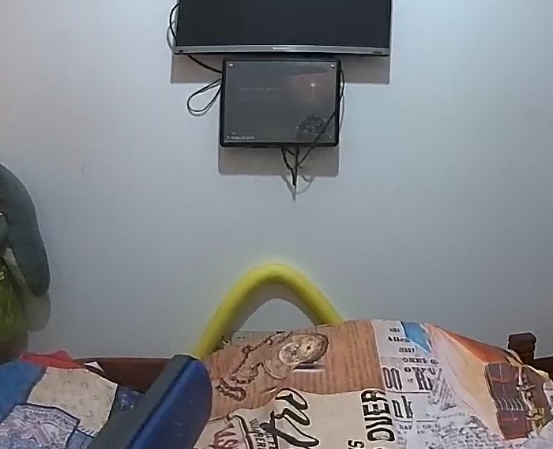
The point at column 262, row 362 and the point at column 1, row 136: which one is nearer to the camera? The point at column 262, row 362.
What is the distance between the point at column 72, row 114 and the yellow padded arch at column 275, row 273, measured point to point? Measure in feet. 3.1 feet.
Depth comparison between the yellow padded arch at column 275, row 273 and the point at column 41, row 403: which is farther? The yellow padded arch at column 275, row 273.
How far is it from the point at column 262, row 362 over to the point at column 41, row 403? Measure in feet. 1.8 feet.
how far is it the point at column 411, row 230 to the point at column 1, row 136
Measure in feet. 5.3 feet.
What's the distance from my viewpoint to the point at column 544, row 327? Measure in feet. 5.8 feet.
